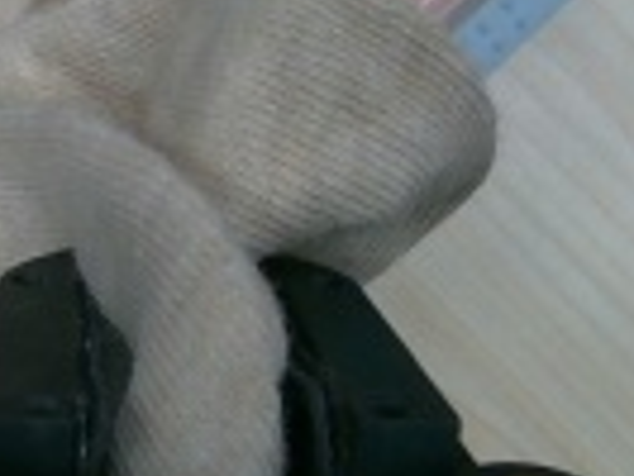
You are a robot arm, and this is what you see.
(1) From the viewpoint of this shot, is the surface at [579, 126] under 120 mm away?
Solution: No
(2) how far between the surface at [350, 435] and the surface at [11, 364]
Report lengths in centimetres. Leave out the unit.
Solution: 2.7
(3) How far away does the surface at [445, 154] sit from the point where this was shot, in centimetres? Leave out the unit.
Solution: 11.0
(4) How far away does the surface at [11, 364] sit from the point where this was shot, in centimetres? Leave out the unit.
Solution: 7.9
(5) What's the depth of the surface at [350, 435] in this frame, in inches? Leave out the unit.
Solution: 3.0
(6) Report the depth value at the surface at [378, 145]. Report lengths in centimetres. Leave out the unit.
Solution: 10.6
